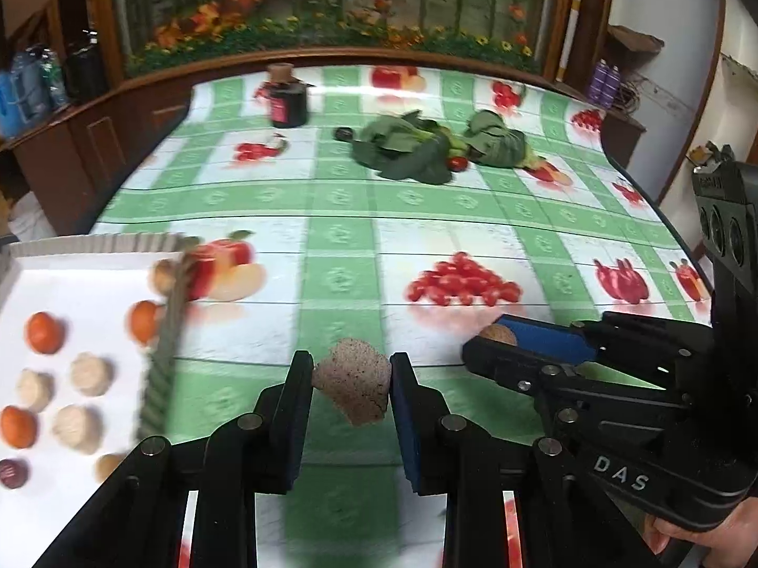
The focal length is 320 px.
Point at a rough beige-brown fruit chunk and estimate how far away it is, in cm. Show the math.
Pixel: (354, 374)
Endpoints: (329, 351), (386, 408)
Span in the image = √((386 - 329)² + (408 - 351)²) = 81 px
Actual span ≈ 3.0 cm
Depth = focal length · actual span / span in the image = 320 · 3.0 / 81 = 11.9 cm
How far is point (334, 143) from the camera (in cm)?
37.7
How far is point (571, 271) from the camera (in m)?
0.252
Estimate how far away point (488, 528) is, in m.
0.044
